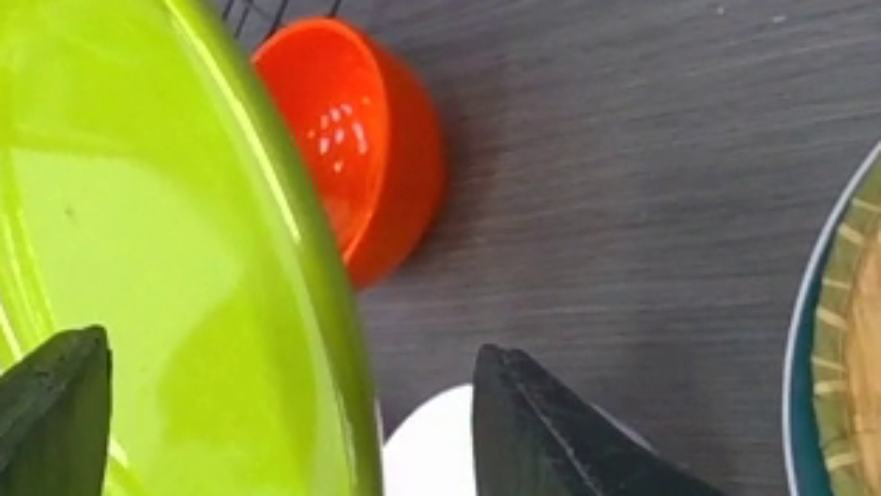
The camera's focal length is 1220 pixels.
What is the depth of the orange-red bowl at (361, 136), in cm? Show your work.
True span ≈ 9.6 cm
Edges: (315, 19), (418, 247)
Span in pixels = sqrt((418 - 315)^2 + (247 - 19)^2) = 250 px
Depth = focal length * true span / span in pixels = 1220 * 9.6 / 250 = 46.8 cm
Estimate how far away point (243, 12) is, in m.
0.617
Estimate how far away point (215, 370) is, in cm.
21.0
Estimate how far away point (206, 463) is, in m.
0.217
